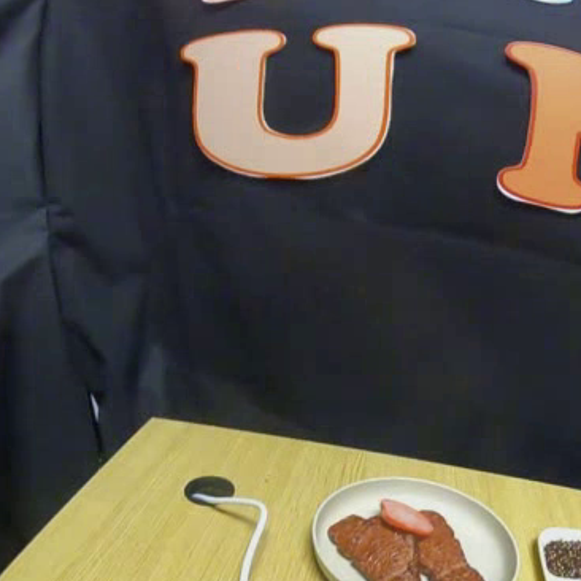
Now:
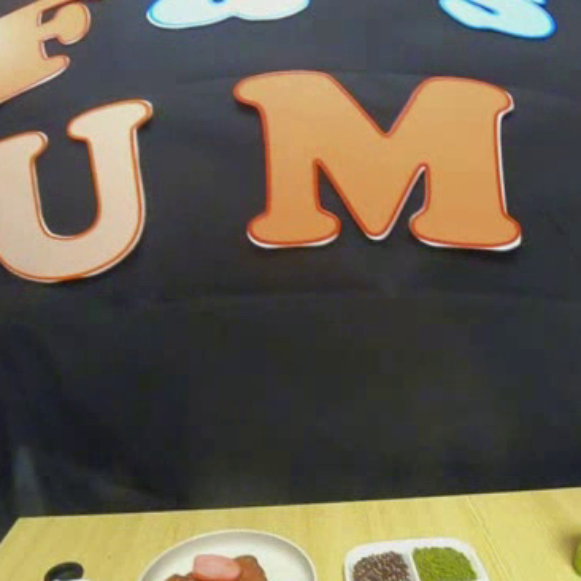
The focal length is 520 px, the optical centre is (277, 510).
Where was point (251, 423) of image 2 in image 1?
[442, 373]
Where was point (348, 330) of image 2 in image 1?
[571, 303]
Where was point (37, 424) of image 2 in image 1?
[192, 327]
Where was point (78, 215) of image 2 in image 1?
[308, 117]
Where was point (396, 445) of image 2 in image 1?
[579, 432]
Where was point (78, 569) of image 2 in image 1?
[227, 486]
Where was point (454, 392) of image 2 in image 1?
out of view
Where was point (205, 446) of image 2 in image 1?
[382, 388]
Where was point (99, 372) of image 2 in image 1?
[287, 283]
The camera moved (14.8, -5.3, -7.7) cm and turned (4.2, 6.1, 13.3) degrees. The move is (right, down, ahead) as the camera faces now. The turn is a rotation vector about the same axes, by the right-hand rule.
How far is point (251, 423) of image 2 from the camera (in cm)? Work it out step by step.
In image 1: (442, 373)
Lens distortion: too large to triangulate
Depth by eye ≈ 80.4 cm
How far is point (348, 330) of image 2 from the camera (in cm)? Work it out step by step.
In image 1: (571, 303)
Lens distortion: too large to triangulate
Depth by eye ≈ 69.4 cm
